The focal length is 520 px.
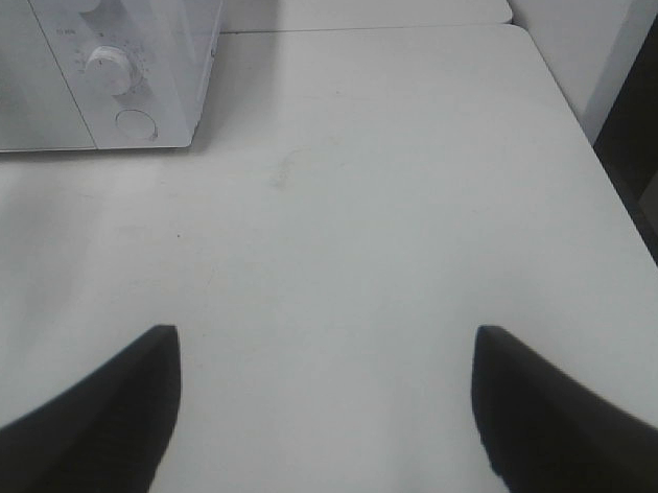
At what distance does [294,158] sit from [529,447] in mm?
452

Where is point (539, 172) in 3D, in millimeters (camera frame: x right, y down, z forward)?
(203, -71, 504)

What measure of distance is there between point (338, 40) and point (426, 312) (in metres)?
0.420

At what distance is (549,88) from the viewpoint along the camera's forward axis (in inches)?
23.45

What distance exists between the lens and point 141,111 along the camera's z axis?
0.479 metres

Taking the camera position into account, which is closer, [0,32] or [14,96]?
[0,32]

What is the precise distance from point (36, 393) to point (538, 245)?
401 millimetres

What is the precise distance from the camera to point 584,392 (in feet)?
0.294

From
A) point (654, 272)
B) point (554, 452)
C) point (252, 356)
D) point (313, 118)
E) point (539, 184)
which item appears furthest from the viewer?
point (313, 118)

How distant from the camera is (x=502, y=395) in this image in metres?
0.106

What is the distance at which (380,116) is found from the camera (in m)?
0.567

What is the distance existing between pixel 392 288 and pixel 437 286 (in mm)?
36

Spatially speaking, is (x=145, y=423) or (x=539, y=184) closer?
(x=145, y=423)

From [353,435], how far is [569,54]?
48.0 cm

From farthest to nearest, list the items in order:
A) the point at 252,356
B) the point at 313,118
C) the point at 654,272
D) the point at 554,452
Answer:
the point at 313,118 → the point at 654,272 → the point at 252,356 → the point at 554,452

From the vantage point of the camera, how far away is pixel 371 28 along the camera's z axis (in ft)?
2.256

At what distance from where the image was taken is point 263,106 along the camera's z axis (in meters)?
0.582

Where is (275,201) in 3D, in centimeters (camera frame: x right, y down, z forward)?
(-5.0, -4.3, 48.6)

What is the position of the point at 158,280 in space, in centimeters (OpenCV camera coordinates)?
(-14.0, 2.8, 42.9)

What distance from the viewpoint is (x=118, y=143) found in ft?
1.668

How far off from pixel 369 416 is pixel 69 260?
0.922ft

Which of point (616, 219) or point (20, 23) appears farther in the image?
point (616, 219)

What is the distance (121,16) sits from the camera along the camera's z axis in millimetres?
406
